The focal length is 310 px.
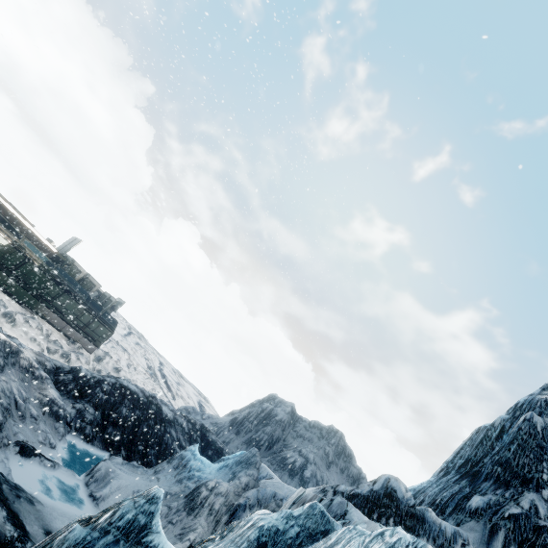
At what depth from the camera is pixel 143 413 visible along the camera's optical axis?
20.1 meters

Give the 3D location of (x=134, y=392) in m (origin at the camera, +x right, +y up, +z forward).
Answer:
(-8.87, -7.59, 20.10)

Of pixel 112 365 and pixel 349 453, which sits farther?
pixel 349 453

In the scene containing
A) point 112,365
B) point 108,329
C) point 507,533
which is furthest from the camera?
point 112,365

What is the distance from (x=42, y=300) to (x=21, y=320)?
169 inches

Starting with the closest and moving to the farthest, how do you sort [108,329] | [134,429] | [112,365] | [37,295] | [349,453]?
1. [134,429]
2. [37,295]
3. [108,329]
4. [112,365]
5. [349,453]

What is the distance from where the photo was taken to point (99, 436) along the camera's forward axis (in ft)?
53.1

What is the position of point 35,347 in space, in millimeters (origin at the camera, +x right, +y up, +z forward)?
(-16240, -5026, 21693)

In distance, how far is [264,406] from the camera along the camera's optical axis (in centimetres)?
3775

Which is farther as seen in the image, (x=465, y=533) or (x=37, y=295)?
(x=37, y=295)

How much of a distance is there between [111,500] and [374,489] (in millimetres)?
10518

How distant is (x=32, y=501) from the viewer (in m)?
8.64

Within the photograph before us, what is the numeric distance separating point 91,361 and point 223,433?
1577 centimetres

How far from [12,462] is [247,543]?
27.9 feet

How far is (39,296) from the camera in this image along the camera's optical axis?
83.9 feet

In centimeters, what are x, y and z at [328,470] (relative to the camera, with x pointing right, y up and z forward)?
(589, -2103, 3300)

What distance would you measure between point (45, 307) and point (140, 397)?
12.7 m

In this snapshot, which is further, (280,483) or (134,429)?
(134,429)

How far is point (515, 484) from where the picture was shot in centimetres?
1498

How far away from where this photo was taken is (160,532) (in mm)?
4084

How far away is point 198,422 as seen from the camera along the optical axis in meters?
27.2

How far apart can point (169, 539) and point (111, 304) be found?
2321 cm

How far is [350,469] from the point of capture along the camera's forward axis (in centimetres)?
3485
